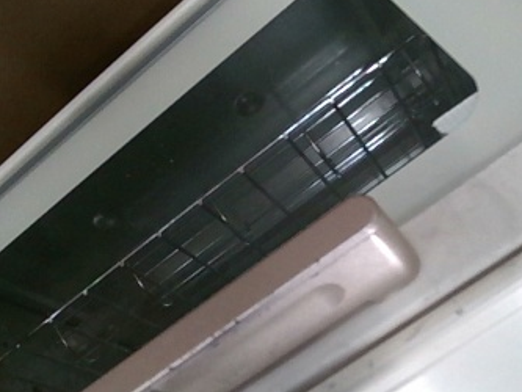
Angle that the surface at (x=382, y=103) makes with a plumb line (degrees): 4
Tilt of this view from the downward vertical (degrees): 51
